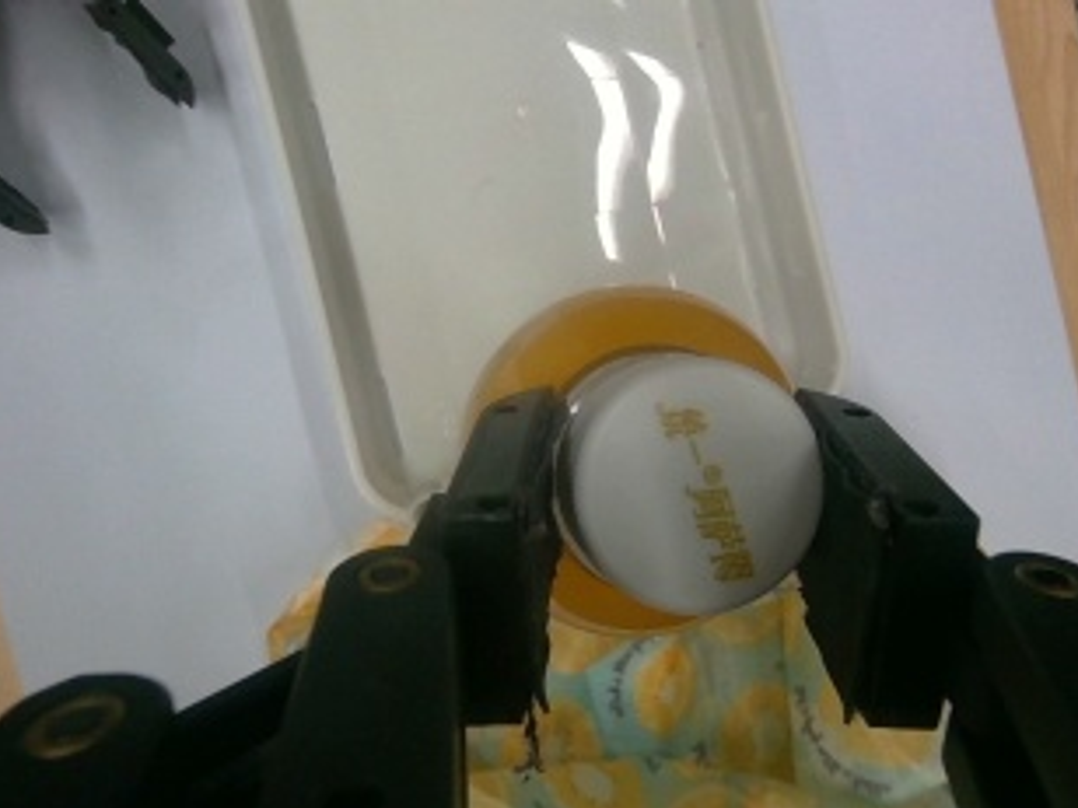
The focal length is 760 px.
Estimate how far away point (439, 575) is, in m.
0.071
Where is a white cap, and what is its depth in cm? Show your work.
Position in the image: (687, 459)
Edges: (558, 484), (820, 484)
Size in pixels = 820 - 558 = 262 px
Actual size ~ 3.2 cm
Depth = focal length * actual size / size in pixels = 760 * 3.2 / 262 = 9.3 cm
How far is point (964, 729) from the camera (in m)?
0.074
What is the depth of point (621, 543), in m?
0.089
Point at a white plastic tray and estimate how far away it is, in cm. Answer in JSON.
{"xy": [544, 155], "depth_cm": 32.9}
